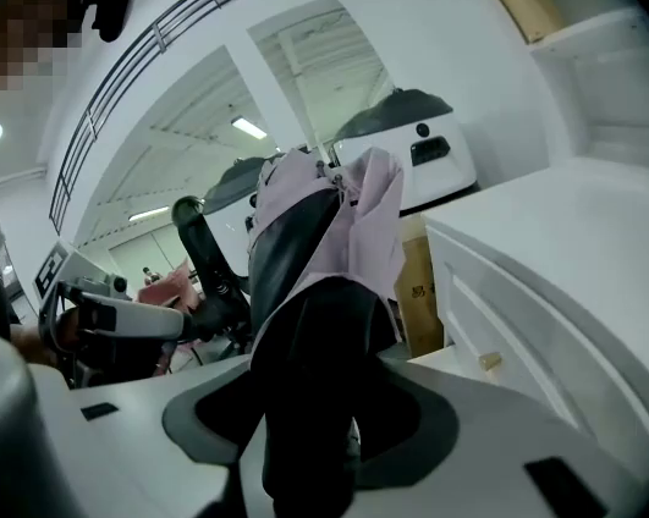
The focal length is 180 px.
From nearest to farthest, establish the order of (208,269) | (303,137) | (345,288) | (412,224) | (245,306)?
(345,288)
(412,224)
(208,269)
(245,306)
(303,137)

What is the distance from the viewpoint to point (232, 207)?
65.9cm

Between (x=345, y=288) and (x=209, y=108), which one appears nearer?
(x=345, y=288)

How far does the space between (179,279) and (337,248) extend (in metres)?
1.639

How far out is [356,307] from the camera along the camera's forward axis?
0.259ft

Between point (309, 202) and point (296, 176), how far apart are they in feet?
0.070

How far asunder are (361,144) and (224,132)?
10.716 ft

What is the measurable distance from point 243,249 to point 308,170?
0.688m

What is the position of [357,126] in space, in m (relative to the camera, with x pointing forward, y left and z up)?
(0.610, -0.134, 0.499)

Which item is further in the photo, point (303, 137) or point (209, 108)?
point (209, 108)

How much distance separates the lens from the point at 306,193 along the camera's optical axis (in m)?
0.100

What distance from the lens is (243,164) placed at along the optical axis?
2.079 ft

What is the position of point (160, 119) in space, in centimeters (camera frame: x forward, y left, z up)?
(142.8, 197.8, 177.5)

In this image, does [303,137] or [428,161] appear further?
[303,137]

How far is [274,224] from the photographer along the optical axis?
0.320 feet

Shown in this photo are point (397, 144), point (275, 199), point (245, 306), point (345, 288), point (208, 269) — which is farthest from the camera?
point (245, 306)

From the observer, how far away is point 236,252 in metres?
0.719

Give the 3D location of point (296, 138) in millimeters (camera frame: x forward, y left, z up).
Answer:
(1274, 202, 940)

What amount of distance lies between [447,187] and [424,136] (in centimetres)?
21.5

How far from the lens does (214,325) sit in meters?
1.016

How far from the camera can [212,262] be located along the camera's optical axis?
909 mm

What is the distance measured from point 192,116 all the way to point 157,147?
29.50 inches

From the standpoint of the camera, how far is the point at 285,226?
0.313ft
